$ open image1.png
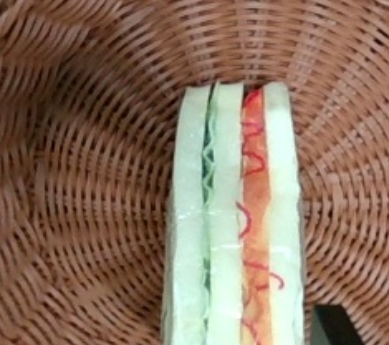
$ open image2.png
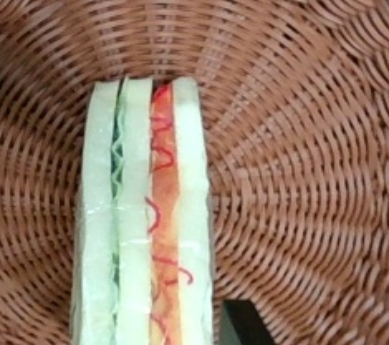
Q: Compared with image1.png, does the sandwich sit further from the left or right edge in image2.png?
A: right
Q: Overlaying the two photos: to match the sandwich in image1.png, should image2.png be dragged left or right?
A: right
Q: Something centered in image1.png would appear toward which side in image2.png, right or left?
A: left
